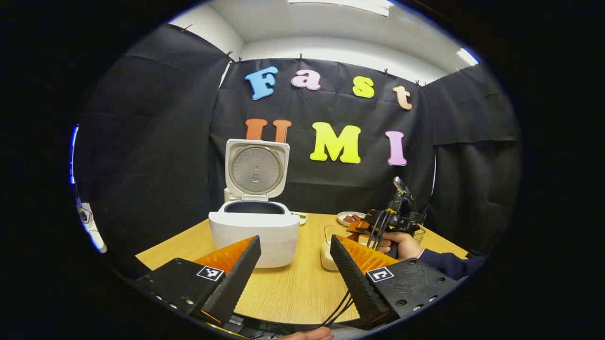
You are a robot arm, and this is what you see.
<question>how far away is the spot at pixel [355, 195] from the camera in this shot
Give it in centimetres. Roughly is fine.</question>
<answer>94 centimetres.</answer>
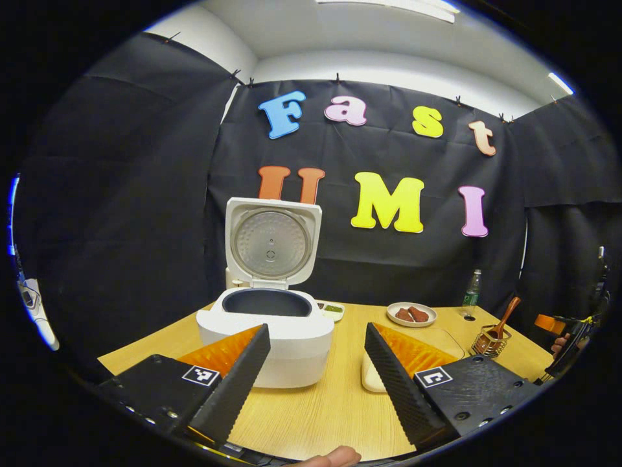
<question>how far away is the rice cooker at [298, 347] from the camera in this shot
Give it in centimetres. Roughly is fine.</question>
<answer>25 centimetres.</answer>
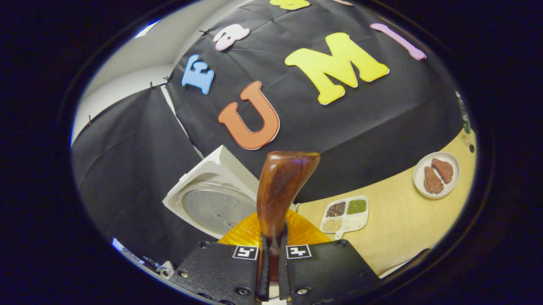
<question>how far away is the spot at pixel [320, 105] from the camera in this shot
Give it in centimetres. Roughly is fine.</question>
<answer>47 centimetres.</answer>
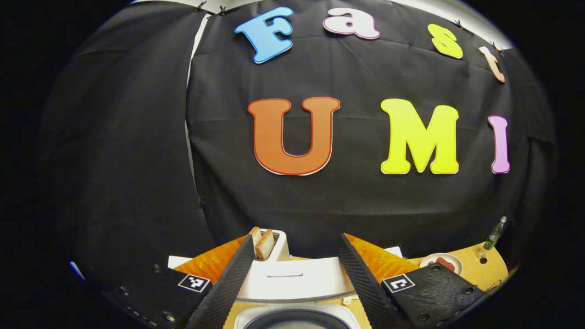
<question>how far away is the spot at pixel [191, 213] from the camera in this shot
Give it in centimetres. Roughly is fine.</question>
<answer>61 centimetres.</answer>
